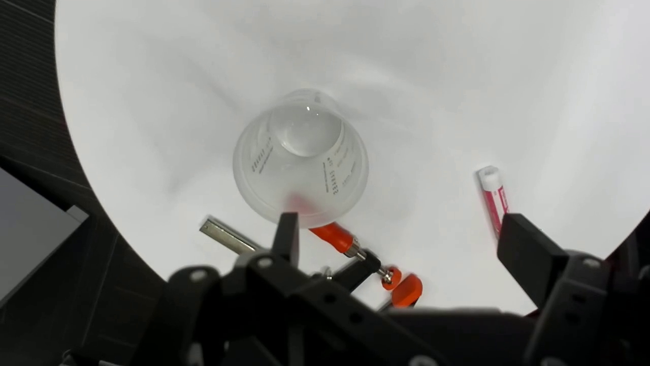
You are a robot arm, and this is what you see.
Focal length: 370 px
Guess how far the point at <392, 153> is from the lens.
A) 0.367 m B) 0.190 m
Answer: A)
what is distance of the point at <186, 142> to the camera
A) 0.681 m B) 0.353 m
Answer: B)
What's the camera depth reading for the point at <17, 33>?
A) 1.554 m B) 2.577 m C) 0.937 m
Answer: C)
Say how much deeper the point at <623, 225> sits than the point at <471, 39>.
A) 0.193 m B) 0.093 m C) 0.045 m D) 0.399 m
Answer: B)
